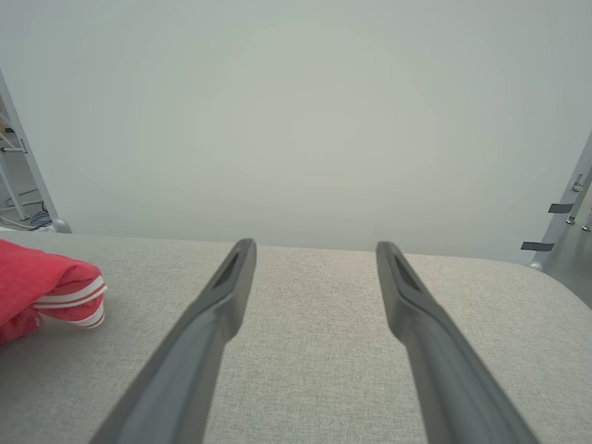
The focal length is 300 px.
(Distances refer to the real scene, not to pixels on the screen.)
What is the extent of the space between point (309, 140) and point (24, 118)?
2.148 ft

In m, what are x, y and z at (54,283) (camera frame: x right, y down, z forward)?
(-0.199, 0.051, 0.249)

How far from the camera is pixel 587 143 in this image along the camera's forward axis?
0.53 m

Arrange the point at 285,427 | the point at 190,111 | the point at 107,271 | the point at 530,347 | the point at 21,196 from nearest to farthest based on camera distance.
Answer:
the point at 285,427 < the point at 530,347 < the point at 107,271 < the point at 190,111 < the point at 21,196

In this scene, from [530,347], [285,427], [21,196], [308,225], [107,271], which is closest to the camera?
[285,427]

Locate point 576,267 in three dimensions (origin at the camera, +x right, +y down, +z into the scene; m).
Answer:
(1.225, 0.201, 1.251)

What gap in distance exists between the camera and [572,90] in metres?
0.49

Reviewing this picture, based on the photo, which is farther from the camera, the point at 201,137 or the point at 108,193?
the point at 108,193

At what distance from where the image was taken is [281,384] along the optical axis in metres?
0.27

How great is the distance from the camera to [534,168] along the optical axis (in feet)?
1.85

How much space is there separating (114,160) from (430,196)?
27.73 inches

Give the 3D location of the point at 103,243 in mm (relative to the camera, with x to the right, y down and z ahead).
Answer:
(-307, 35, 487)

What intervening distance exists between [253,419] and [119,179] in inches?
26.03

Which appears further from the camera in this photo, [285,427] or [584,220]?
[584,220]

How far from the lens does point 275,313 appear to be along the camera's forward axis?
345 mm

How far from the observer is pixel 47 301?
0.27 m

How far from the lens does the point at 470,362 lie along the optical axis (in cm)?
6.4

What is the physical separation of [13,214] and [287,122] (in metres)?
1.51

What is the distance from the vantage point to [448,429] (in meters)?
0.06

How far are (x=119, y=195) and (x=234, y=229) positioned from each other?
29.2cm

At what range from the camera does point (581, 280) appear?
1176 millimetres

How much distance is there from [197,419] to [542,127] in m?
0.70

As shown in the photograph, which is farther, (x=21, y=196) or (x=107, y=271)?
(x=21, y=196)
